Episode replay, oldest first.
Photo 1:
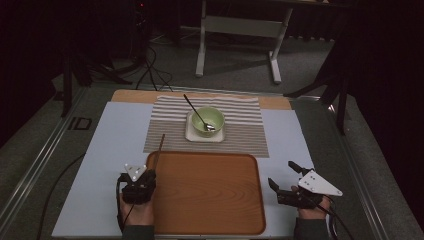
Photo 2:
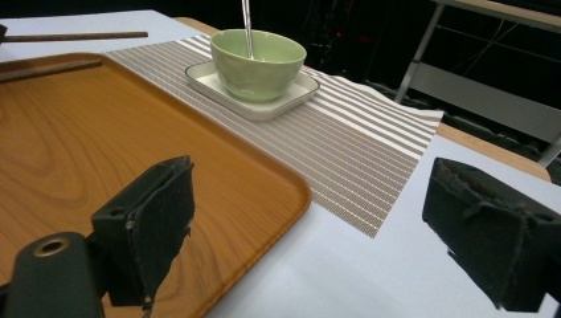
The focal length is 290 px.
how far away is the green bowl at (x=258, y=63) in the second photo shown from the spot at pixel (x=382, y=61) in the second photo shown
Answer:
165.5 cm.
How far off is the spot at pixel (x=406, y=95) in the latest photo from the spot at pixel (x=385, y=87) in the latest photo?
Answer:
13.9 cm.
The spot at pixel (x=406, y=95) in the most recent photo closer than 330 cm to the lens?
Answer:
Yes.
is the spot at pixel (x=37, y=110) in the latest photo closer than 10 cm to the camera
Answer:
No.
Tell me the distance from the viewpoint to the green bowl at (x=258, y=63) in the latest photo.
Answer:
31.6 cm.
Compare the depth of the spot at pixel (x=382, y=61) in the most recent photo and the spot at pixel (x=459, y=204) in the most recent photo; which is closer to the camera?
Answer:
The spot at pixel (x=459, y=204) in the most recent photo.
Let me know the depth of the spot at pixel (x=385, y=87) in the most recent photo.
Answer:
182.5 cm.
